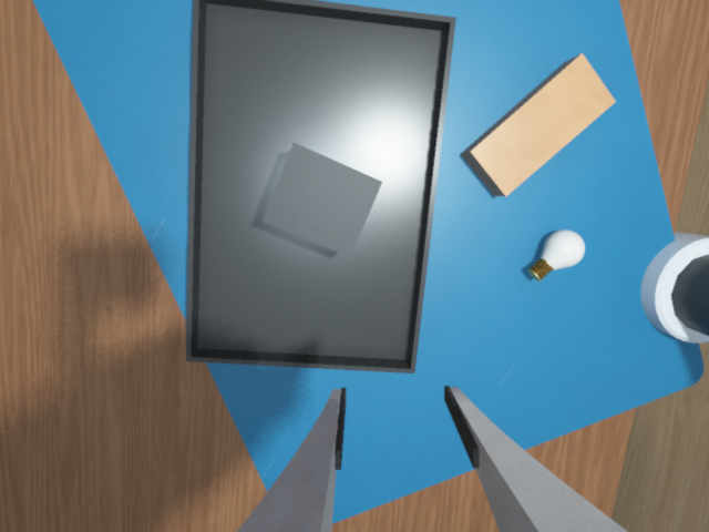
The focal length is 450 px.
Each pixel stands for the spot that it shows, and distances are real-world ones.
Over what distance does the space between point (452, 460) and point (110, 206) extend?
1.175 feet

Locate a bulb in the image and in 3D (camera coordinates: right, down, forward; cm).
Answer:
[558,253], at (15.8, -1.0, 34.9)

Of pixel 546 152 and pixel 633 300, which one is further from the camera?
pixel 633 300

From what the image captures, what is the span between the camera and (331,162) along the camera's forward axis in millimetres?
291

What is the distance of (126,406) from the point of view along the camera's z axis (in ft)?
1.232

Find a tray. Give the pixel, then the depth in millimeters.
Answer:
[341,112], 341 millimeters

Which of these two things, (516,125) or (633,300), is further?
(633,300)

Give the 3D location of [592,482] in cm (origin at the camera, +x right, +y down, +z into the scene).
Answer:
(22.2, 20.2, 41.9)

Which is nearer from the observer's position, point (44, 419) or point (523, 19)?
point (523, 19)

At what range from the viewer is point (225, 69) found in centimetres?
33.0

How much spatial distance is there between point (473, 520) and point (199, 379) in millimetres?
282

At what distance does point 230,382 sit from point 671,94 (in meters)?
0.428

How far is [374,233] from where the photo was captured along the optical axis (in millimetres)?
360

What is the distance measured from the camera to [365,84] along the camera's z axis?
339 mm

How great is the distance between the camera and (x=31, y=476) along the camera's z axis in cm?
38.1

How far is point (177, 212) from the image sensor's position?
350 millimetres

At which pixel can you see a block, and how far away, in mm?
(321,200), 295 mm

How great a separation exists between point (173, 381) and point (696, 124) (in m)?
0.477

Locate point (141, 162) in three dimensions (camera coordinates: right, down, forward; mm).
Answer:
(-162, -79, 341)

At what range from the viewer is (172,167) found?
1.126 feet
